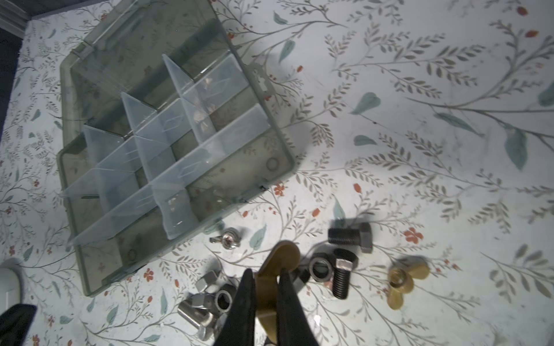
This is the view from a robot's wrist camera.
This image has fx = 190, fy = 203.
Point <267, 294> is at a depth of 90 mm.
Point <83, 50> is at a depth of 365 mm.
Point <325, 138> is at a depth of 223 mm.
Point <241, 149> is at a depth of 250 mm.
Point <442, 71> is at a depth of 196 mm.
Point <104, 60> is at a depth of 352 mm.
